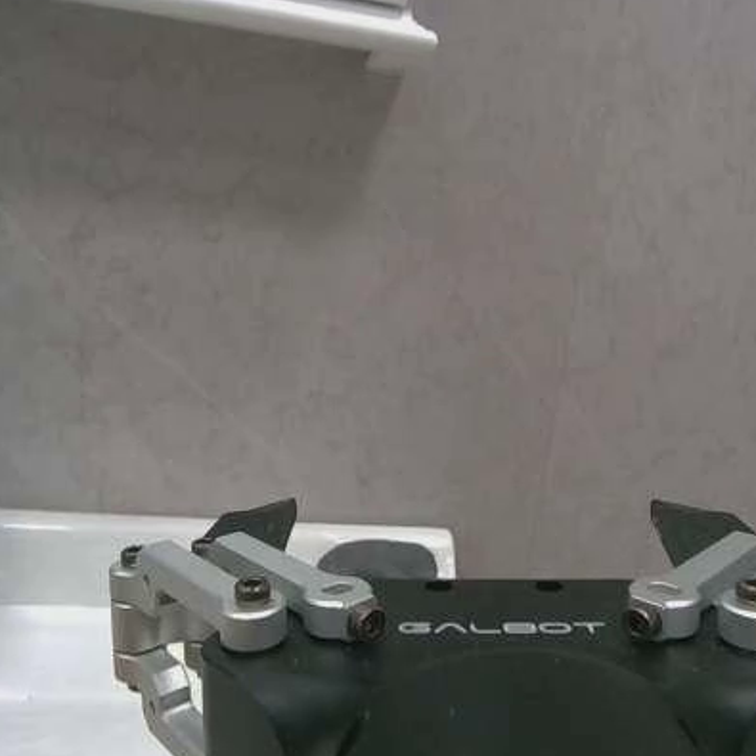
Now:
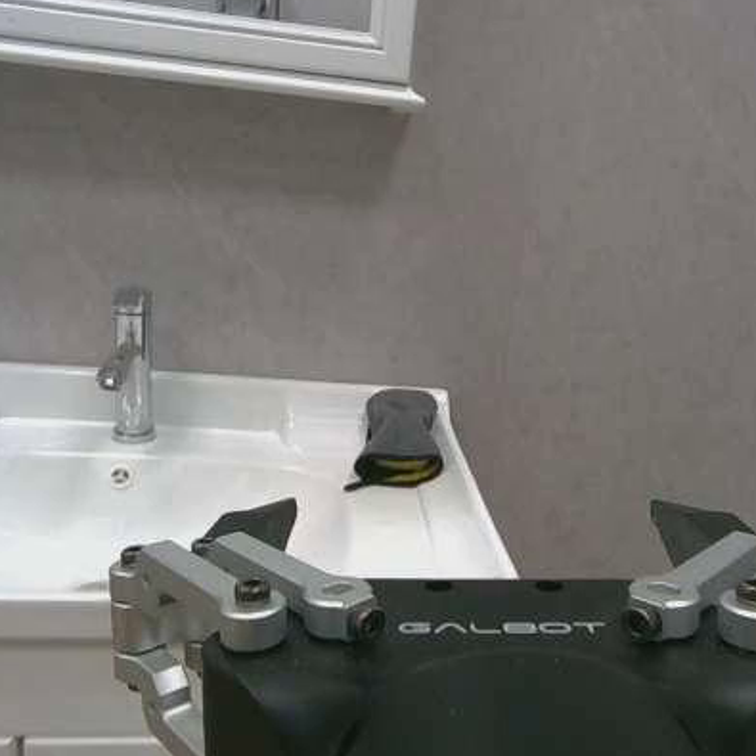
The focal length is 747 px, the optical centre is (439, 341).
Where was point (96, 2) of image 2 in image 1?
out of view
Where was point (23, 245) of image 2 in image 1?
out of view
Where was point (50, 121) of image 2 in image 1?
out of view
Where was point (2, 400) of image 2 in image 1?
out of view
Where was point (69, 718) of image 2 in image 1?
out of view
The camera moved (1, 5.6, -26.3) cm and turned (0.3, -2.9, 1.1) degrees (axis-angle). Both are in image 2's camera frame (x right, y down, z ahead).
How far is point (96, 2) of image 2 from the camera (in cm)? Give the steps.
Same point in image 1: out of view, so can't triangulate
Estimated depth ≈ 64.9 cm
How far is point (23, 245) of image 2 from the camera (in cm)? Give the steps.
Same point in image 1: out of view, so can't triangulate
Estimated depth ≈ 77.6 cm
